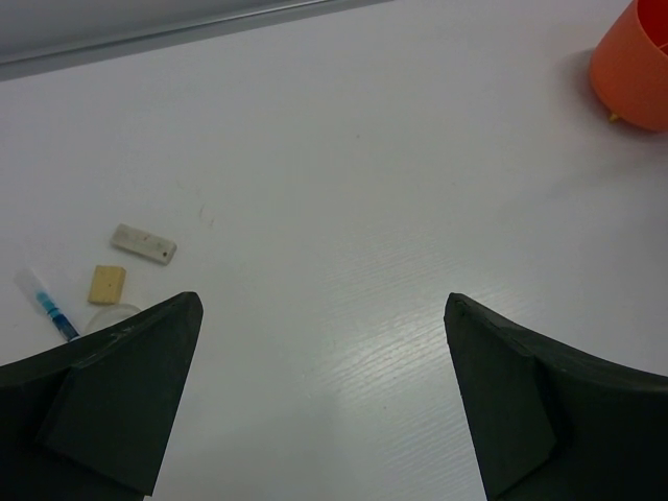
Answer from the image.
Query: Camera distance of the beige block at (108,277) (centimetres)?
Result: 34.4 centimetres
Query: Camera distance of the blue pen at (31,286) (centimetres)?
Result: 34.6 centimetres
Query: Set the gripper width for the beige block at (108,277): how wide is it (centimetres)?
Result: 2.5 centimetres
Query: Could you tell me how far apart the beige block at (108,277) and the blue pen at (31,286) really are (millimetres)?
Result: 67 millimetres
